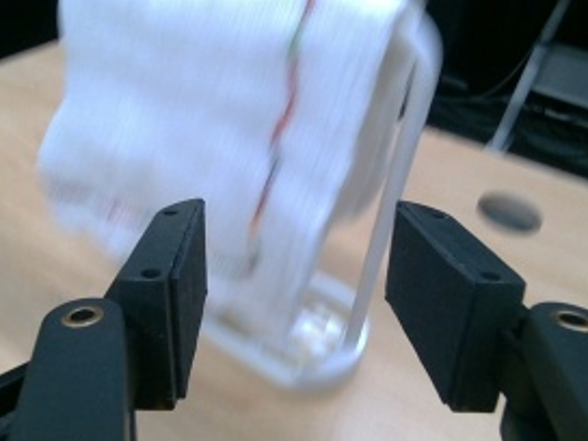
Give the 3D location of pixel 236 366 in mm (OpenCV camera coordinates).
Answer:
(-33, 83, 263)

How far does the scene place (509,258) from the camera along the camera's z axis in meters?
0.353

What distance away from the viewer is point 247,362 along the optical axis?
0.265 m

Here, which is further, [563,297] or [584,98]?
[584,98]

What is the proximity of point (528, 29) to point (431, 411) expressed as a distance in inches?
74.06

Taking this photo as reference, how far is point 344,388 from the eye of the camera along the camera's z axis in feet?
0.855

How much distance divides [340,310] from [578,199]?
0.864ft

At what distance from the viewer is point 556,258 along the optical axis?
35.9cm

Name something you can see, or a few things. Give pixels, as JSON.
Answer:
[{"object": "clear stand", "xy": [312, 346]}, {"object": "towel", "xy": [225, 102]}]

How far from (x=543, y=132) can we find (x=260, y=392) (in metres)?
1.896

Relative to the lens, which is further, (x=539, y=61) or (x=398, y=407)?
(x=539, y=61)

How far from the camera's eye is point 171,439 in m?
0.229

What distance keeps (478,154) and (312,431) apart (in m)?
0.322

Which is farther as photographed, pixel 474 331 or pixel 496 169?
pixel 496 169

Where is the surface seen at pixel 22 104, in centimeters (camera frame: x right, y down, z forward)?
(-27.3, -11.7, 45.2)

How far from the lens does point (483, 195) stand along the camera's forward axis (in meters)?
0.409

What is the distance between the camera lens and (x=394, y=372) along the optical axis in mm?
272

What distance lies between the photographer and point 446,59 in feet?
5.039
